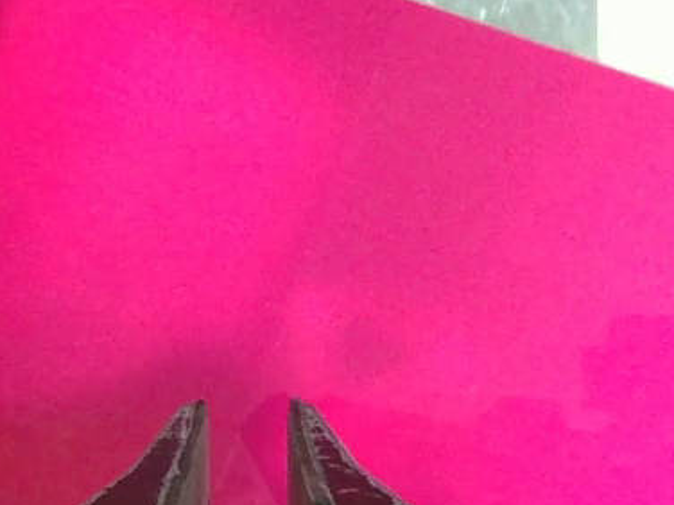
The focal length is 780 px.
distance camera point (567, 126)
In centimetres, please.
14.5

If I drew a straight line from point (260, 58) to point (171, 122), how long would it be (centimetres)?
2.4

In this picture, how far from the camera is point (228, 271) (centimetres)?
16.2

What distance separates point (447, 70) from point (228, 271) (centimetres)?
5.8

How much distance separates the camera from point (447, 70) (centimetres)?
15.1

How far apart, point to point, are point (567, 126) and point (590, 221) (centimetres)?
1.7

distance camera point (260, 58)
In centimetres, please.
16.2

